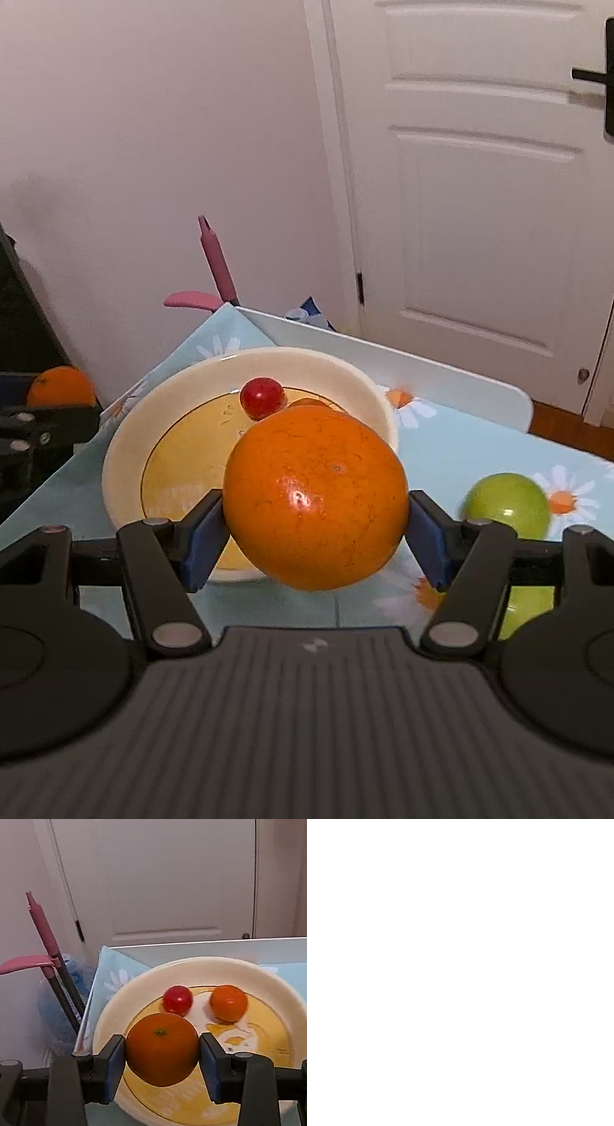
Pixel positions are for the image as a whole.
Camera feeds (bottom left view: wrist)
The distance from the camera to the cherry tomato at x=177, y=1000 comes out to 320mm.
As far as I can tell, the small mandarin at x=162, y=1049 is 136mm from the camera.
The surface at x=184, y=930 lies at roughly 1411mm from the camera.
